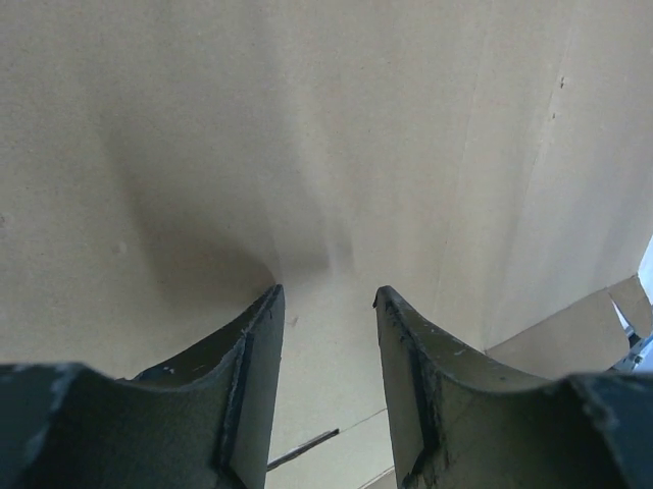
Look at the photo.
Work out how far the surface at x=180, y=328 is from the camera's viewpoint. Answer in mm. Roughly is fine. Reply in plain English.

From the lens, the surface at x=180, y=328 is about 134mm away.

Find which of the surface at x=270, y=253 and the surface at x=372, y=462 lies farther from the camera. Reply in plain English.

In terms of distance to the camera, between the surface at x=270, y=253 and the surface at x=372, y=462 the larger belongs to the surface at x=372, y=462.

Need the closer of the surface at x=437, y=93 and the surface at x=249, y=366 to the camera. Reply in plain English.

Between the surface at x=437, y=93 and the surface at x=249, y=366, the one closer to the camera is the surface at x=249, y=366.

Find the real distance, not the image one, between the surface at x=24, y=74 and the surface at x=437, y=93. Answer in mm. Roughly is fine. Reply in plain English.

The surface at x=24, y=74 and the surface at x=437, y=93 sit about 133mm from each other.

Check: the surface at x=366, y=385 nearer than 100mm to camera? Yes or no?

No

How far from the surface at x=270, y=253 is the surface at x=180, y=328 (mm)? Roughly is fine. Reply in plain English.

Going straight from the surface at x=180, y=328 to the surface at x=270, y=253 covers 40mm.

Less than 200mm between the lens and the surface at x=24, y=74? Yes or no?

Yes

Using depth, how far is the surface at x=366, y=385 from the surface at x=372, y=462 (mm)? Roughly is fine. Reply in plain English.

Between the surface at x=366, y=385 and the surface at x=372, y=462, the distance is 68mm.

